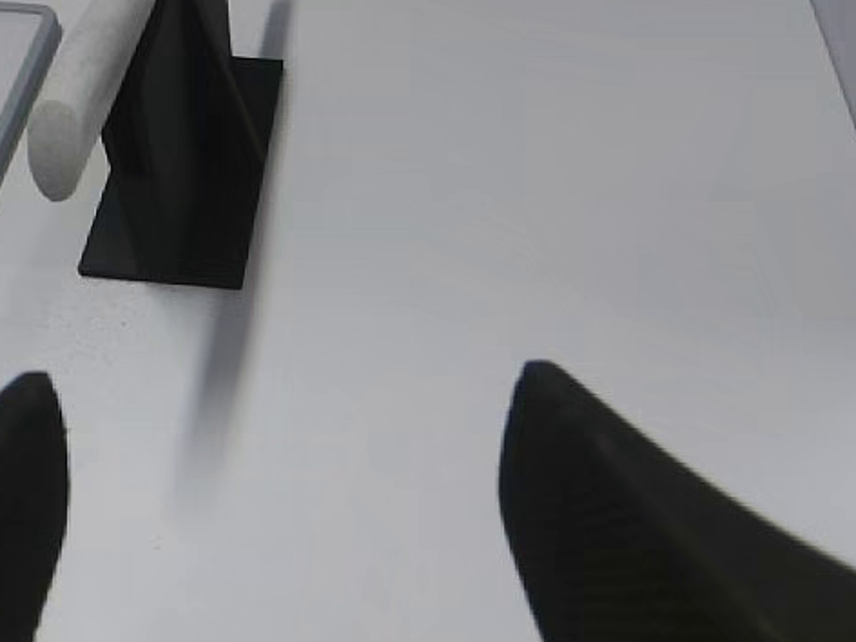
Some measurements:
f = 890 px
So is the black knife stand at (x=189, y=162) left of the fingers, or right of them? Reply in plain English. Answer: Relative to my fingers, the black knife stand at (x=189, y=162) is on my left.
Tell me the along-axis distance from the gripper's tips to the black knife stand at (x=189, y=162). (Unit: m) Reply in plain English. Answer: The fingertips would draw even with the black knife stand at (x=189, y=162) after a forward move of 0.290 metres.
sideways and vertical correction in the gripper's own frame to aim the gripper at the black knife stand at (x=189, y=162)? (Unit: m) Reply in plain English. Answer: To center the black knife stand at (x=189, y=162) on the tool axis, the gripper moves 0.040 metres to the left and 0.057 metres down.
